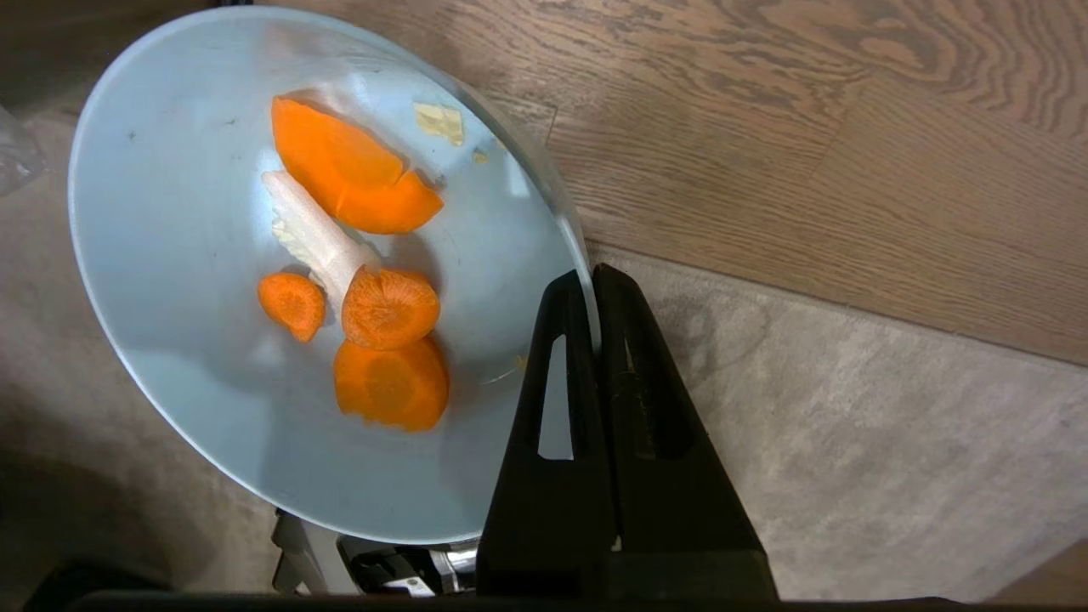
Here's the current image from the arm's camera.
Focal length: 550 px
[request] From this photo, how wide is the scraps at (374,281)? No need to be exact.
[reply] 2 centimeters.
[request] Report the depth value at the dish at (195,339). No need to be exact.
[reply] 14 centimeters.
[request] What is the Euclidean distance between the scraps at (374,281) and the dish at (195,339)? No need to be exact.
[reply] 5 centimeters.
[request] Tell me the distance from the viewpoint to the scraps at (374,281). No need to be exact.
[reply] 14 centimeters.
